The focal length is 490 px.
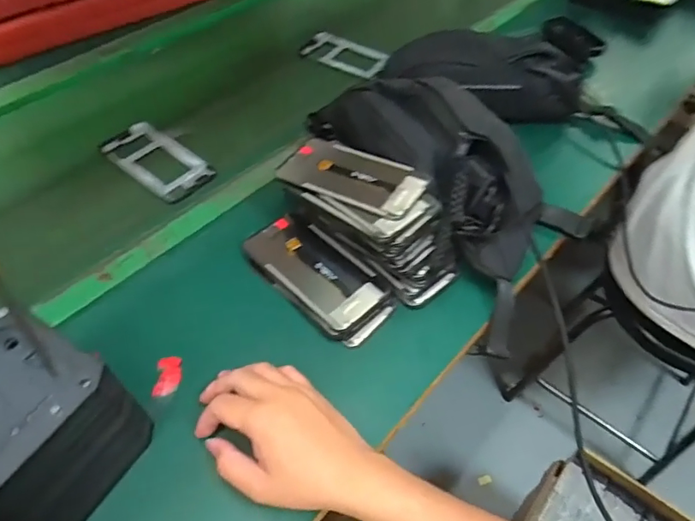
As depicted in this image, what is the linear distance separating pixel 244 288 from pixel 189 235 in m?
0.090

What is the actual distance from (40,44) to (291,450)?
2.643 ft

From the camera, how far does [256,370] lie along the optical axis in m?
0.424

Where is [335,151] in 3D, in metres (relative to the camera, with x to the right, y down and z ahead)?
(-0.014, -0.120, 0.542)

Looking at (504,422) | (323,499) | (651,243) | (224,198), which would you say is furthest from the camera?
(504,422)

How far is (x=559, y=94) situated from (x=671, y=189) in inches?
10.14

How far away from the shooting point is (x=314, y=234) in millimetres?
544

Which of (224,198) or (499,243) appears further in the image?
(224,198)

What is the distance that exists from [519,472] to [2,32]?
4.578 ft

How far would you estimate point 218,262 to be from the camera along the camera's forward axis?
21.61 inches

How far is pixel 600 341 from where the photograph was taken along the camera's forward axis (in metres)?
1.377

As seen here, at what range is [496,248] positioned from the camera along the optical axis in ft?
1.691

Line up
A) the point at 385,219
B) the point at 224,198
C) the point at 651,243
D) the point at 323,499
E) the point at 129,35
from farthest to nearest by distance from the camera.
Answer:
the point at 129,35
the point at 651,243
the point at 224,198
the point at 385,219
the point at 323,499

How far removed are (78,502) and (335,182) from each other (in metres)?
0.358

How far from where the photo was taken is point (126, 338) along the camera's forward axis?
470 millimetres

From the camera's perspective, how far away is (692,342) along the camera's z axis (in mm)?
802

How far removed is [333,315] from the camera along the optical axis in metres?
0.478

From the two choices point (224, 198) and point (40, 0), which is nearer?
point (224, 198)

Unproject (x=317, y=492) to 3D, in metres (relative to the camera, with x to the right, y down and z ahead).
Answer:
(-0.021, 0.167, 0.357)

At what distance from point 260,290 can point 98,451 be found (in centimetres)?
23.2

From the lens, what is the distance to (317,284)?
1.643 feet

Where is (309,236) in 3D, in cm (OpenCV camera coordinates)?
(-4.2, -2.6, 54.1)

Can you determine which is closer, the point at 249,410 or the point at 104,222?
the point at 249,410
